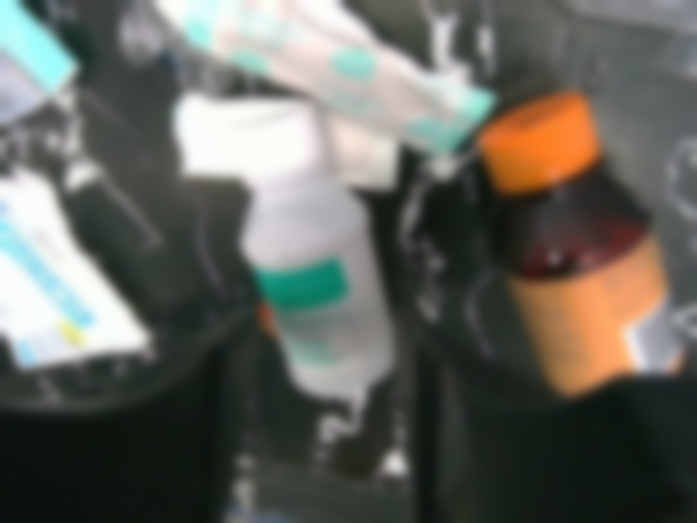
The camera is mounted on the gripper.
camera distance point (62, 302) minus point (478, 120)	8.0 centimetres
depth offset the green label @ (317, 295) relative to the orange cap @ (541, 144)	3.1 centimetres
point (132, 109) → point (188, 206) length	4.4 centimetres
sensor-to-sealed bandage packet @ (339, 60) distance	11.7 centimetres
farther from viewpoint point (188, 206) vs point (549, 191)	Point (188, 206)
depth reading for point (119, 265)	21.6 centimetres
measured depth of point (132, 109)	17.0 centimetres
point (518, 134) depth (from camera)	10.9 centimetres
